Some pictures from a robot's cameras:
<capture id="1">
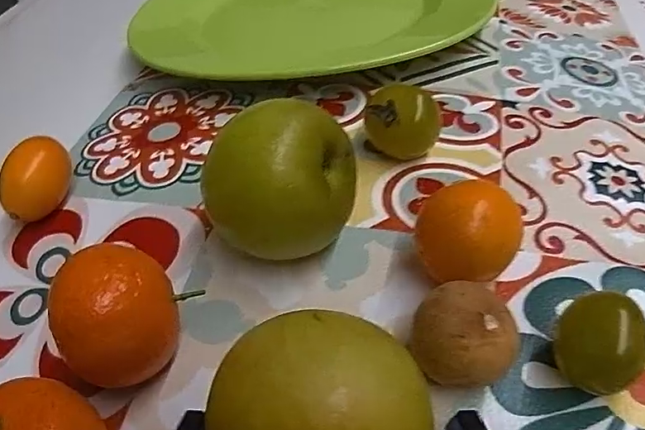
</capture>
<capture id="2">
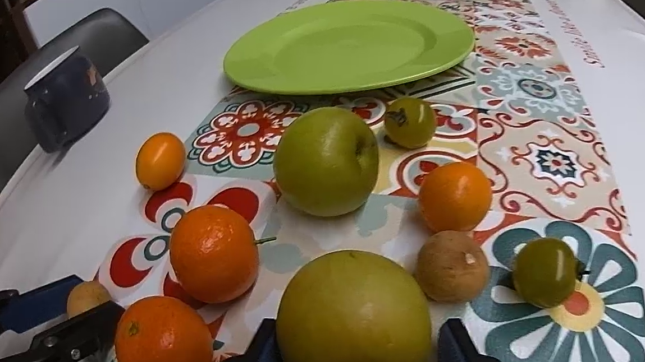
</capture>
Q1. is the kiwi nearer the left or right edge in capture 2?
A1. Right

